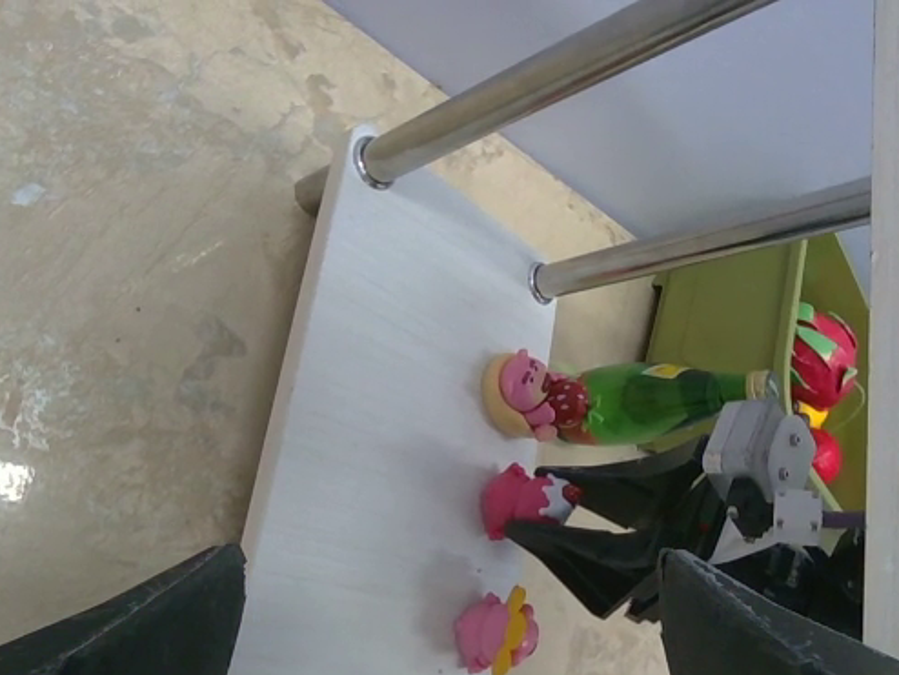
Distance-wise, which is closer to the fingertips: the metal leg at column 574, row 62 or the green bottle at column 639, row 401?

The metal leg

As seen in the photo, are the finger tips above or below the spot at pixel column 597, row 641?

Above

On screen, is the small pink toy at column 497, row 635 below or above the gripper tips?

Below

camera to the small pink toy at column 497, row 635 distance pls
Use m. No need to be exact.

0.42 m

